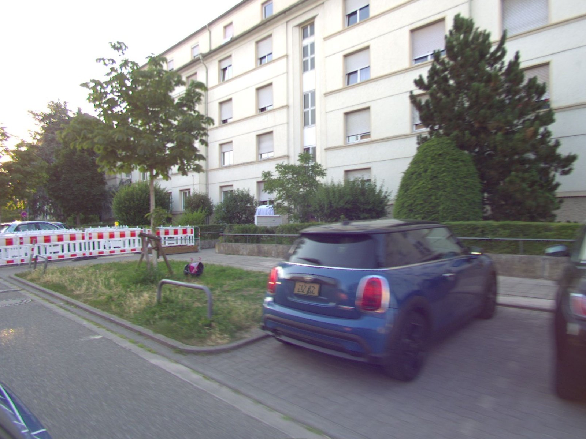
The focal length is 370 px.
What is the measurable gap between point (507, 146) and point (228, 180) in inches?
756

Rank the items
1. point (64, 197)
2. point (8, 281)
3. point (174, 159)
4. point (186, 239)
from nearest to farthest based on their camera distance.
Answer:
1. point (174, 159)
2. point (8, 281)
3. point (186, 239)
4. point (64, 197)

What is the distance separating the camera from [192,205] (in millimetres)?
25015

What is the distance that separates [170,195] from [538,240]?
25129 millimetres

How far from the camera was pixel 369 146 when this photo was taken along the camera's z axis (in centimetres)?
1824

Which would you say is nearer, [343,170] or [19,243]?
[19,243]

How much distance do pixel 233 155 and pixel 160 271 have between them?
1826 cm

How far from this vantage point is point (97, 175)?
1379 inches

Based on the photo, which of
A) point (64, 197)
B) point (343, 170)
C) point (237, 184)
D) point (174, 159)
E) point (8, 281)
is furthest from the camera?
point (64, 197)

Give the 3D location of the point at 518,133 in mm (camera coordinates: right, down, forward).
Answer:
(6007, -2228, 9634)

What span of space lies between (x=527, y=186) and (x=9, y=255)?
18.9 m

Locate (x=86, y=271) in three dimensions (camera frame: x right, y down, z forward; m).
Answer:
(-5.45, 1.34, 9.74)

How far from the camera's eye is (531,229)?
781cm

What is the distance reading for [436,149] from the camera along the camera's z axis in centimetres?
1080

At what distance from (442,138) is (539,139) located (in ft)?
8.38

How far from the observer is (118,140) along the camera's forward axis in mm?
8086

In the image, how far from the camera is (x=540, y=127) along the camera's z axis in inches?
363

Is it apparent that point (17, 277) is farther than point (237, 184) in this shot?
No

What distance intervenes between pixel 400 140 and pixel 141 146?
12921mm

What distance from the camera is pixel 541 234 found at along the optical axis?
7688 millimetres

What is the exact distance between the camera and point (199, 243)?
56.1 ft

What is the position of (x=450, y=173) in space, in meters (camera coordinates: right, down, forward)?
(4.49, -1.27, 10.35)

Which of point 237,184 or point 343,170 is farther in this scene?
point 237,184
